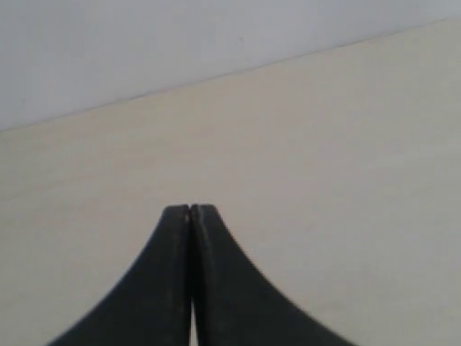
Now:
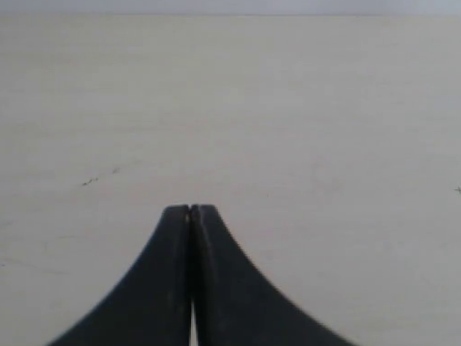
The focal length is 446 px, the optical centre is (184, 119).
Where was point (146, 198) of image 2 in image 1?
out of view
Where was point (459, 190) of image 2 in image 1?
out of view
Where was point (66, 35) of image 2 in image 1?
[0, 183]
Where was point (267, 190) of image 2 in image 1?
out of view
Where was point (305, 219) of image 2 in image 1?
out of view
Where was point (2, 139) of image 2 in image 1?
out of view
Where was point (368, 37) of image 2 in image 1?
[387, 100]
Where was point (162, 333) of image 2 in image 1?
on the gripper
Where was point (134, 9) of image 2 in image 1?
[81, 115]
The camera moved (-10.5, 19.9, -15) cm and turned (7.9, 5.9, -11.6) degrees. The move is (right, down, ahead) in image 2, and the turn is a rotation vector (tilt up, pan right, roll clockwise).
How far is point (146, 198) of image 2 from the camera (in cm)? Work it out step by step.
Same point in image 1: out of view, so can't triangulate
Depth ~ 36.5 cm
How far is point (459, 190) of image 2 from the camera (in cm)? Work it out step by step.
Same point in image 1: out of view, so can't triangulate
Depth ~ 38.9 cm
